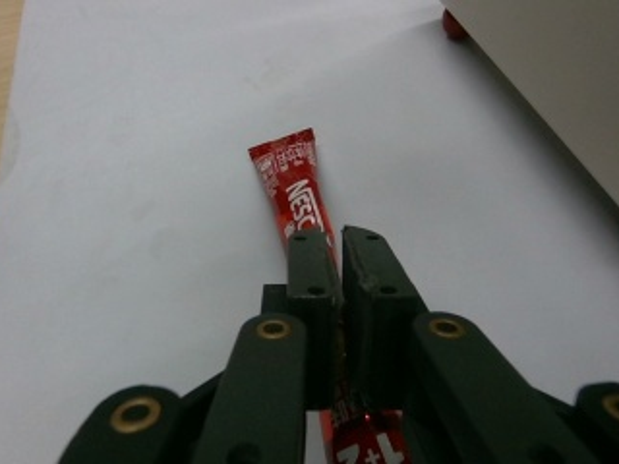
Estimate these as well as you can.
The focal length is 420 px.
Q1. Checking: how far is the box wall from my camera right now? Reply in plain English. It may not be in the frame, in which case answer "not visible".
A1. Its depth is about 12.3 cm.

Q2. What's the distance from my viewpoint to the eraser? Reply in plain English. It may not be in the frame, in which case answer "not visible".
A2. not visible

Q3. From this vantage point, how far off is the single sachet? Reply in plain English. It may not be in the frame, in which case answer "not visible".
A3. 14.2 cm from the camera.

